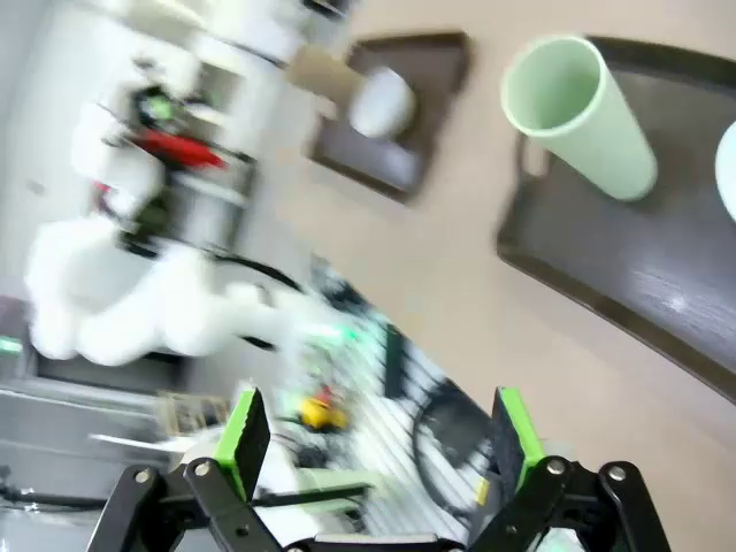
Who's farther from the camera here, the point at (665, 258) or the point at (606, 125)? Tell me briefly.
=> Looks like the point at (665, 258).
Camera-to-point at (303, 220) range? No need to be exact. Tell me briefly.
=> Approximately 91 centimetres.
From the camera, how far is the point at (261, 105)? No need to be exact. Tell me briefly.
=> Looks like 386 centimetres.
